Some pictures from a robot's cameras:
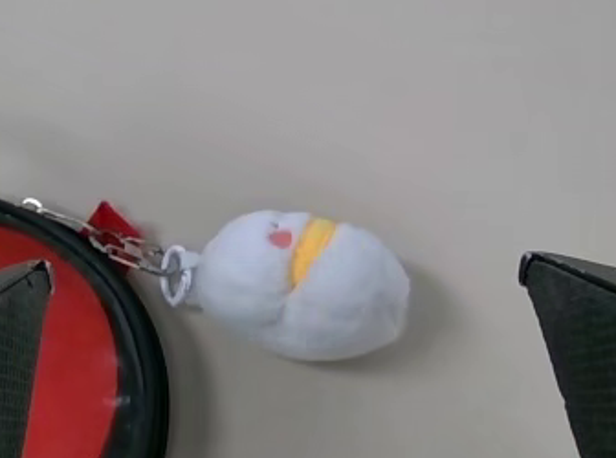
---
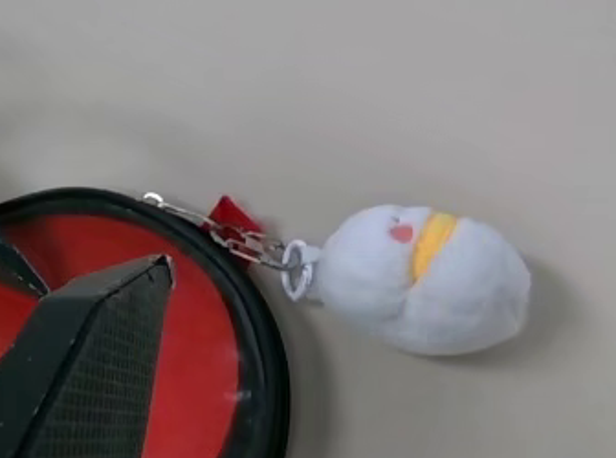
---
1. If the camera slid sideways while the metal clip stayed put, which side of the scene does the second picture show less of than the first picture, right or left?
right
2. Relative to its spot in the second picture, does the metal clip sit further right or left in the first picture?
left
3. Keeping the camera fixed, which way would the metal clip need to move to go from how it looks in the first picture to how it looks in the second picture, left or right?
right
